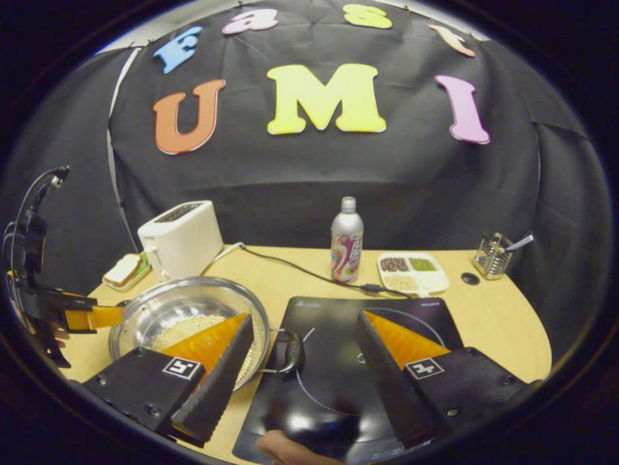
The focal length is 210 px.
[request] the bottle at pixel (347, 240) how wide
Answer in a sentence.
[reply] The true width of the bottle at pixel (347, 240) is 6.4 centimeters.
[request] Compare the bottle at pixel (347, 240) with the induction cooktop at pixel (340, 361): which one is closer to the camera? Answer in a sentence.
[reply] Between the bottle at pixel (347, 240) and the induction cooktop at pixel (340, 361), the one more in the foreground is the induction cooktop.
